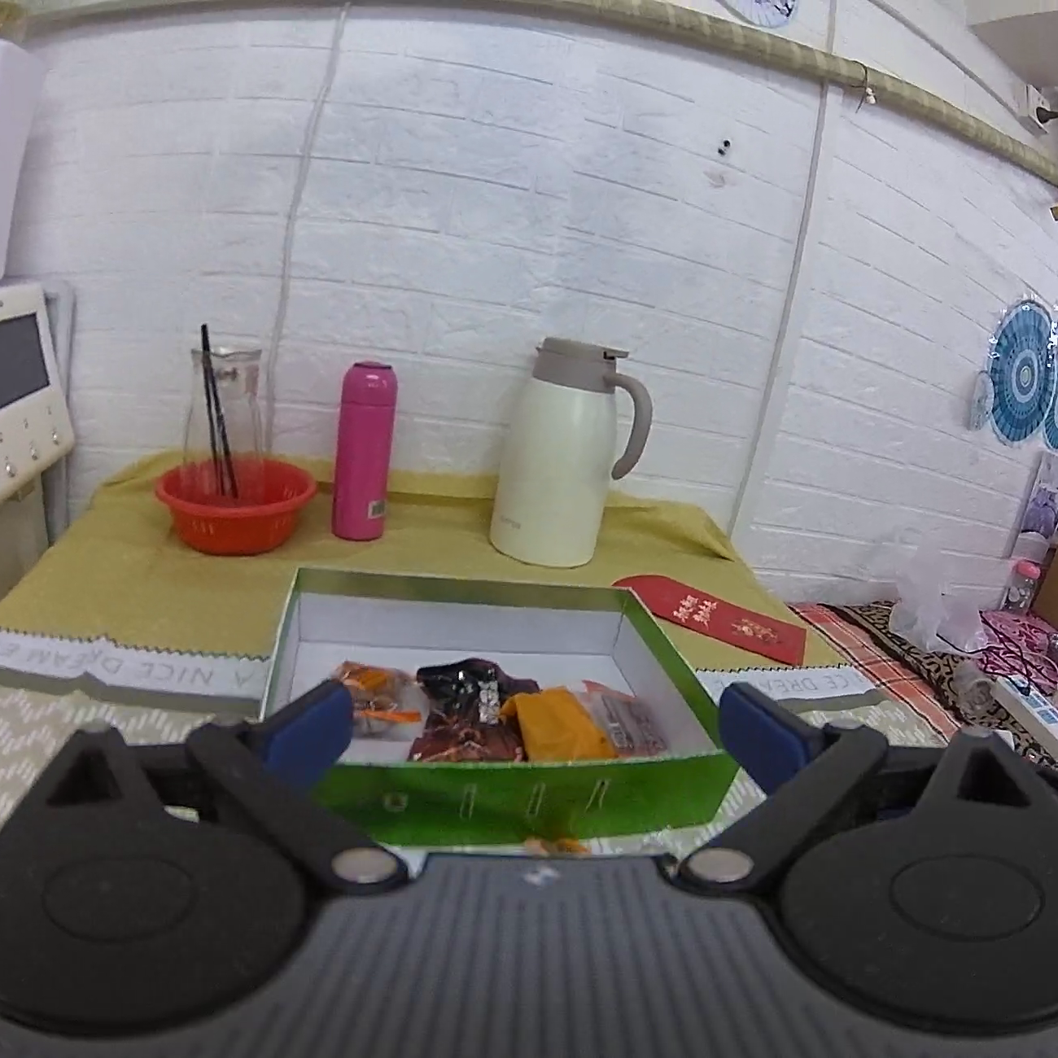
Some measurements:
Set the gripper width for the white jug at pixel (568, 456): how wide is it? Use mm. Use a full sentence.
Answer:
The breadth of the white jug at pixel (568, 456) is about 147 mm.
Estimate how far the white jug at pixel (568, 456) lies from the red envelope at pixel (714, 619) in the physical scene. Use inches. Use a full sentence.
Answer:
The vector from the red envelope at pixel (714, 619) to the white jug at pixel (568, 456) has a length of 10 in.
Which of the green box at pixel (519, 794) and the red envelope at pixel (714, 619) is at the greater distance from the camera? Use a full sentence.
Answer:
Of the green box at pixel (519, 794) and the red envelope at pixel (714, 619), the one sitting further away is the red envelope.
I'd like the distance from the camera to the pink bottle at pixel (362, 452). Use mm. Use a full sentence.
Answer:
The estimated depth of the pink bottle at pixel (362, 452) from the camera is 636 mm.
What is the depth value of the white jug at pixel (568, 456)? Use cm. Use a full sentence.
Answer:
The white jug at pixel (568, 456) has a depth from the camera of 67 cm.
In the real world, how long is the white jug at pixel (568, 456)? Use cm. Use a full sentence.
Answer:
The overall length of the white jug at pixel (568, 456) works out to 26 cm.
